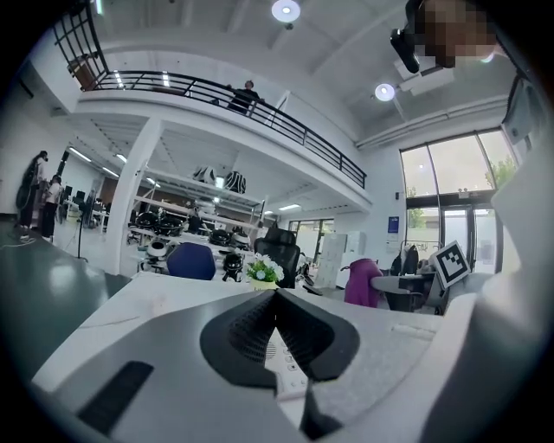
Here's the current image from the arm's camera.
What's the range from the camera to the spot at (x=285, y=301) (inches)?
3.8
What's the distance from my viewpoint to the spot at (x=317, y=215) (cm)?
492.7
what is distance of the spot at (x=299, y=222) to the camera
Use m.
5.584
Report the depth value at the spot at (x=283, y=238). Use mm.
1371
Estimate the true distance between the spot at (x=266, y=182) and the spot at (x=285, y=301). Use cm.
373.0
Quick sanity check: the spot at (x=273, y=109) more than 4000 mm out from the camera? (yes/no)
No.
